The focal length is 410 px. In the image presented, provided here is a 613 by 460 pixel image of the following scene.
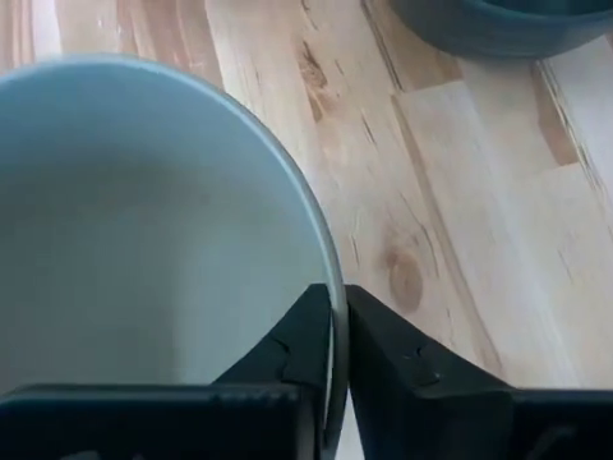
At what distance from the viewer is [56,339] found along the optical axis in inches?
5.17

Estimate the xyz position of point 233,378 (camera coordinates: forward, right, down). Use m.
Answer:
(0.061, -0.011, 0.022)

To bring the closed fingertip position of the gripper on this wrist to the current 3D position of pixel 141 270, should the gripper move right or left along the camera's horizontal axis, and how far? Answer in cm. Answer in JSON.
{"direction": "left", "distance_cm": 6.4}

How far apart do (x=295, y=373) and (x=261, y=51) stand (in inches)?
8.82

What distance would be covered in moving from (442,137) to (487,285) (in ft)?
0.277

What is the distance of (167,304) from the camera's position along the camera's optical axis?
0.134m

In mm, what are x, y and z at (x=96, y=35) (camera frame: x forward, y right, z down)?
(249, -127, -118)

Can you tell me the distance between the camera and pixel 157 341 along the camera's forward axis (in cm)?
13.3

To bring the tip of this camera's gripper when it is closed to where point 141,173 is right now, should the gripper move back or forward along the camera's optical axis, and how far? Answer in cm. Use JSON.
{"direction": "forward", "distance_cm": 2.0}

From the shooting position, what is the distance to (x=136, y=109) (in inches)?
4.53

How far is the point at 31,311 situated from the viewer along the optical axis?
13.1cm

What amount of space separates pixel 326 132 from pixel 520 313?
14.0 centimetres

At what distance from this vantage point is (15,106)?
0.366 feet

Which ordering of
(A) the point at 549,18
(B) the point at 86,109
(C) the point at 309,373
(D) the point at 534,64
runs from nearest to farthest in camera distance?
(C) the point at 309,373 → (B) the point at 86,109 → (A) the point at 549,18 → (D) the point at 534,64

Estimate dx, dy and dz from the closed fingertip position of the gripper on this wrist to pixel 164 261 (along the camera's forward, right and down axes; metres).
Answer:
(0.026, -0.056, -0.010)

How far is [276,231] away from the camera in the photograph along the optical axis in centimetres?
11.7

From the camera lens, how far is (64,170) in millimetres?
127

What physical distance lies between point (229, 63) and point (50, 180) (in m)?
0.147

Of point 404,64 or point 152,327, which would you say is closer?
point 152,327

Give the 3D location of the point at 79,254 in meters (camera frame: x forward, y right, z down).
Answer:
(0.134, -0.074, 0.008)

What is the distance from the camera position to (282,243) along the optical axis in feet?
0.381

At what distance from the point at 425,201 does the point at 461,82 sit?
0.076 m

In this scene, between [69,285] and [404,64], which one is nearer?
[69,285]

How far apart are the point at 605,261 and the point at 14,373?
26.5 cm

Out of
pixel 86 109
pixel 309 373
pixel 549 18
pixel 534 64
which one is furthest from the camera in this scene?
pixel 534 64

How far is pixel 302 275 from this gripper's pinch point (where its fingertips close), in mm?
13

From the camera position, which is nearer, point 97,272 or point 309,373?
point 309,373
